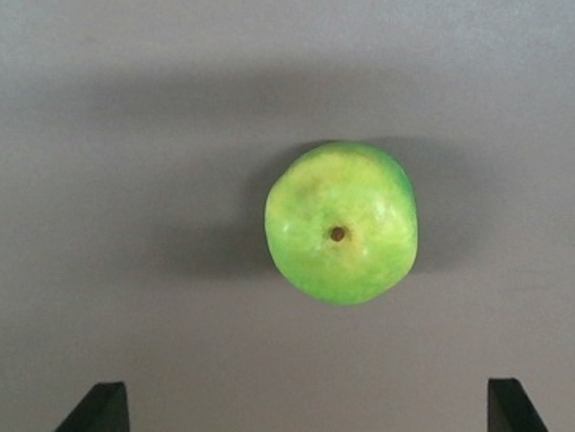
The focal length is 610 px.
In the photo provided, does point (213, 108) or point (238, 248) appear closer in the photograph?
point (213, 108)

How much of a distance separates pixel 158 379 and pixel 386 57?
242 mm

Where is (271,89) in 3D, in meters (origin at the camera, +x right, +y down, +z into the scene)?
(-0.008, -0.071, 0.338)

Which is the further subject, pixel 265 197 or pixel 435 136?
pixel 265 197

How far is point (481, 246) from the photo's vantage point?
348 mm

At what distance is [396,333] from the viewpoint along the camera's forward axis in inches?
14.57

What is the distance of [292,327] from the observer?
1.239ft

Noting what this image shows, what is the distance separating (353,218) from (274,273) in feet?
0.316

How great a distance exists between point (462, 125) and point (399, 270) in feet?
0.311

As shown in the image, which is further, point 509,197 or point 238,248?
point 238,248

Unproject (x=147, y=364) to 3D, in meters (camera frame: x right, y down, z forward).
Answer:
(-0.086, 0.092, 0.397)

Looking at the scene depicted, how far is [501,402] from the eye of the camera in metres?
0.133

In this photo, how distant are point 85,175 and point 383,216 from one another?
0.182m

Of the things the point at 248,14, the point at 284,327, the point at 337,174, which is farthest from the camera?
the point at 284,327

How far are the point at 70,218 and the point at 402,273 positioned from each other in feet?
0.662

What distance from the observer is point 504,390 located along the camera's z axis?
13.8 centimetres

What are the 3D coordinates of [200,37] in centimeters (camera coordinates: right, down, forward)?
(-4.7, -9.8, 33.4)

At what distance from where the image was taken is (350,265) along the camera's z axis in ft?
0.952

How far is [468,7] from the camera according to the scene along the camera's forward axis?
0.311m

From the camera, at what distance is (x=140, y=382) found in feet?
1.316

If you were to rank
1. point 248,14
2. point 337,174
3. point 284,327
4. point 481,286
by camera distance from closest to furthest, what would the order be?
point 337,174 → point 248,14 → point 481,286 → point 284,327

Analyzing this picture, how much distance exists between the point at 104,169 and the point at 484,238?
0.734ft

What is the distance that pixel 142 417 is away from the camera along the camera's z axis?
40.8 centimetres
